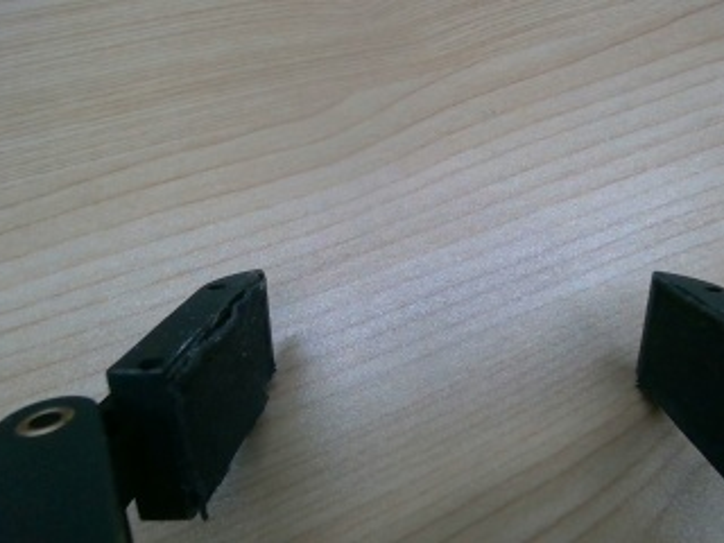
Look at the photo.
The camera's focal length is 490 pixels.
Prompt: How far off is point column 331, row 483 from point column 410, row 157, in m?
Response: Estimated: 0.081 m.

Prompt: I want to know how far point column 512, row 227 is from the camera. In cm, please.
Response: 11.7 cm or so.

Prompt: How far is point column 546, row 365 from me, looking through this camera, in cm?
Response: I'd say 10.0 cm.

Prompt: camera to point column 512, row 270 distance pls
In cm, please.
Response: About 11.1 cm from the camera.

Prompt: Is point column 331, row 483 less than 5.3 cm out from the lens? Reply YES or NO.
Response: NO.

